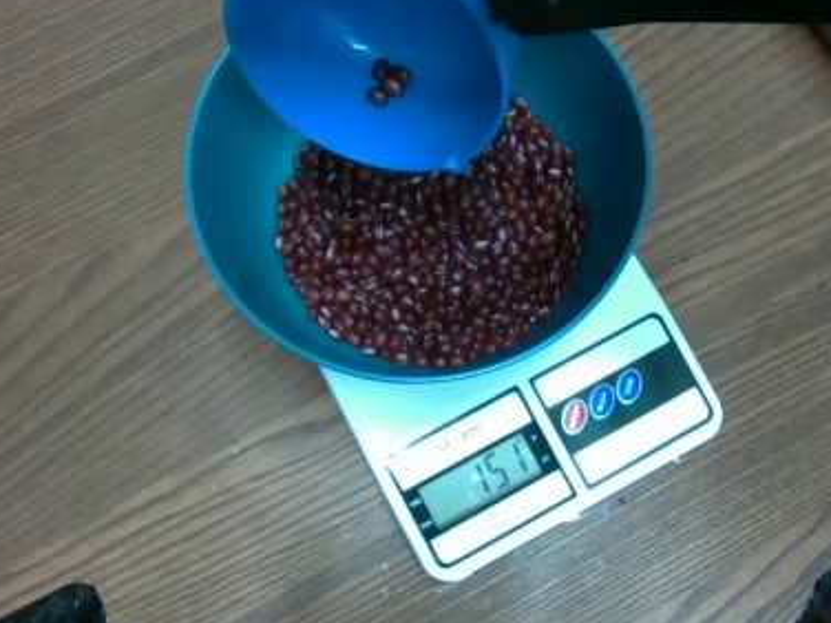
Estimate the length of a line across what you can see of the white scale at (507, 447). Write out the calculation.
Physical size ~ 15.3 cm
Edge pixels: (378, 481), (678, 331)
Size in the image = sqrt((678 - 378)**2 + (481 - 331)**2) = 335 px
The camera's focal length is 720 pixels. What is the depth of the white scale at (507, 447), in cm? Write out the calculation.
Depth = focal length * physical size / size in the image = 720 * 15.3 / 335 = 32.9 cm
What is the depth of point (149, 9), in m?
0.39
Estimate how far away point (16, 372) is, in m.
0.34
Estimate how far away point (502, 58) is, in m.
0.19
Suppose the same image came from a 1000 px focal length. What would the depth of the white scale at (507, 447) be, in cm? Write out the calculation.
Depth = focal length * physical size / size in the image = 1000 * 15.3 / 335 = 45.7 cm
